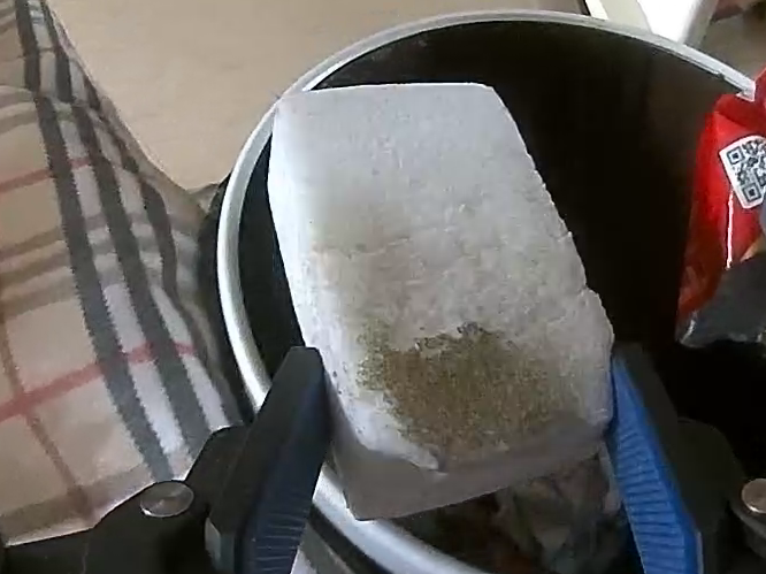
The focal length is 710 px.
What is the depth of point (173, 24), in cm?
107.7
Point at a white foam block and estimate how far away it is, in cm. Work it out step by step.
Location: (434, 269)
Edges: (296, 317), (574, 246)
Size in the image = sqrt((574 - 296)^2 + (317 - 246)^2) = 287 px
Physical size: about 5.0 cm
Distance = focal length * physical size / size in the image = 710 * 5.0 / 287 = 12.4 cm
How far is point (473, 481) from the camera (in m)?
0.099
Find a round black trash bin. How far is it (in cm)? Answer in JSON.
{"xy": [606, 104], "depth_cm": 26.5}
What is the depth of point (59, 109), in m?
0.207
